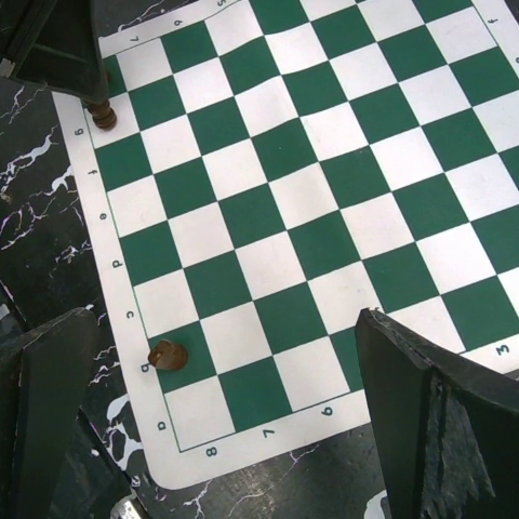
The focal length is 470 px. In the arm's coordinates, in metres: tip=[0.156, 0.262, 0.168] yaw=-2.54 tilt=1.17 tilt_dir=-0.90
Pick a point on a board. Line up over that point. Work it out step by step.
Board: pixel (346, 164)
Where the gripper would land: (271, 360)
Error right in the image ≈ 0.055 m
Error up in the image ≈ 0.127 m
Image right, in the arm's axes = (cos(yaw), sin(yaw)) = (cos(-2.54), sin(-2.54)) = (-0.824, -0.566)
Image up, in the arm's axes = (-sin(yaw), cos(yaw)) = (0.566, -0.824)
Move = error right × image right + error up × image up = 0.055 × (-0.824, -0.566) + 0.127 × (0.566, -0.824) = (0.027, -0.136) m
Target = tip + move = (0.156, 0.262) + (0.027, -0.136) = (0.183, 0.126) m
Distance to move = √(0.027² + (-0.136)²) = 0.139 m
Lined up to begin with (within 0.02 m)? 0.139 ≥ 0.02, so no
